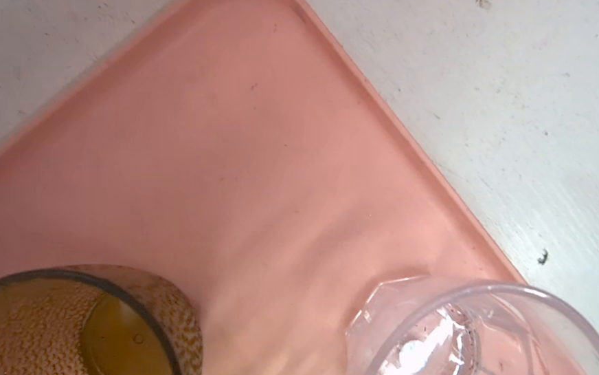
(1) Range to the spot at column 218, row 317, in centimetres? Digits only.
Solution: 21
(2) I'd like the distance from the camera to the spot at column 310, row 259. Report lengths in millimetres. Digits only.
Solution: 214
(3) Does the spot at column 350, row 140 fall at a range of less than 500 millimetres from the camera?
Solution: Yes
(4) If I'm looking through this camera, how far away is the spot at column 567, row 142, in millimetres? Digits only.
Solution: 219
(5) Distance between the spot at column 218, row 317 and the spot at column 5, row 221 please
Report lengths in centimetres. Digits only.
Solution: 10
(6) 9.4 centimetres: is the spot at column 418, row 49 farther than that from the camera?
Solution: Yes
